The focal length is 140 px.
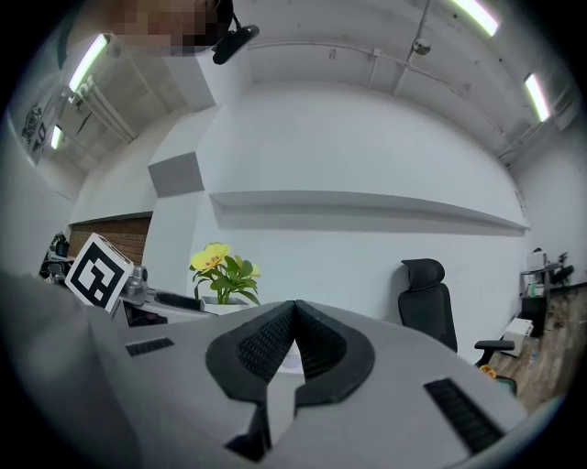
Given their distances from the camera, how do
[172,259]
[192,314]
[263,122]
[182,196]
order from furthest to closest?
[263,122], [182,196], [172,259], [192,314]

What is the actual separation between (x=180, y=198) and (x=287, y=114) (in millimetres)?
933

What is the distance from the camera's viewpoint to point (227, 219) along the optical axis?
2.554 feet

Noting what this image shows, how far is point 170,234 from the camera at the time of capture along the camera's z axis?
1.890ft

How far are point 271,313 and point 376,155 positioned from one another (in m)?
0.961

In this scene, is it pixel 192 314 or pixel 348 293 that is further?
pixel 348 293

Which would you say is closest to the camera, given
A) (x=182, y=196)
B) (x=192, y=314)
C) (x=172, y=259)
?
(x=192, y=314)

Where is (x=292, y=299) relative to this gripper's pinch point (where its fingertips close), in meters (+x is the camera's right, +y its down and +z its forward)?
(-0.008, 0.274, 0.546)

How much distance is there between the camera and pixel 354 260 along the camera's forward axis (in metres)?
0.698

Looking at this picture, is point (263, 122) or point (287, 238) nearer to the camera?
point (287, 238)

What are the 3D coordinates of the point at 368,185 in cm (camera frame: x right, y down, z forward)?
(37.4, -24.7, 64.0)

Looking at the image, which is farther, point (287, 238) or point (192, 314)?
point (287, 238)

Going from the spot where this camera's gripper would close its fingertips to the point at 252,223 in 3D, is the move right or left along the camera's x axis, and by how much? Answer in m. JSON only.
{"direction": "left", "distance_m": 0.234}

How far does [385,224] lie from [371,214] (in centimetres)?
10.5

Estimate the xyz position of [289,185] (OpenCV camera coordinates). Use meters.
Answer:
(-0.028, -0.233, 0.647)

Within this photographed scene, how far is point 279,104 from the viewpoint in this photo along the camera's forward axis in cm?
89.5

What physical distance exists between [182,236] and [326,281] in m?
0.747

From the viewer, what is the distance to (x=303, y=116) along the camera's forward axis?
0.825m

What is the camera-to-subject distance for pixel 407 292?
0.517 m

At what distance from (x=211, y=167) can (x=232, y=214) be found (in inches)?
11.84

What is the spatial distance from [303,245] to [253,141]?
70.6cm

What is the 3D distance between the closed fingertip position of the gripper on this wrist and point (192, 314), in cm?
12.2

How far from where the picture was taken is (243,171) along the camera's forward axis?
68.2 centimetres

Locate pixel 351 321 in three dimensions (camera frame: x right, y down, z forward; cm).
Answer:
(3.4, 5.3, 7.2)

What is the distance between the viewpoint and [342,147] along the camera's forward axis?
2.368 feet

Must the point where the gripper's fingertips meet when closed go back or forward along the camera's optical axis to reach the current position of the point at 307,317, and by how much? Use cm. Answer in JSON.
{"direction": "back", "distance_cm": 1.8}

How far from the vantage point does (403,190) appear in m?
0.631
